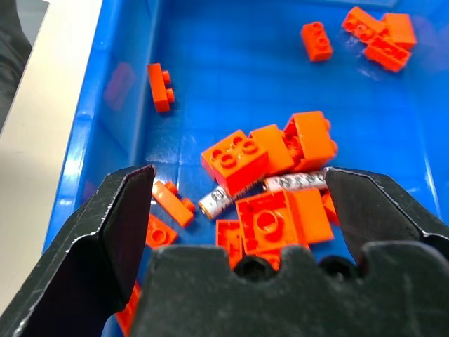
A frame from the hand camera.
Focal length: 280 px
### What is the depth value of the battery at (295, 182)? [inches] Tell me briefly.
Somewhere near 6.6 in.

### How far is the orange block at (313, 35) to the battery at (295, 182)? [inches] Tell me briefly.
5.0 in

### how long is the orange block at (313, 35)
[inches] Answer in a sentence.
It's 1.2 in long.

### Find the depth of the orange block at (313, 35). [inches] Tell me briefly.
8.6 in from the camera.

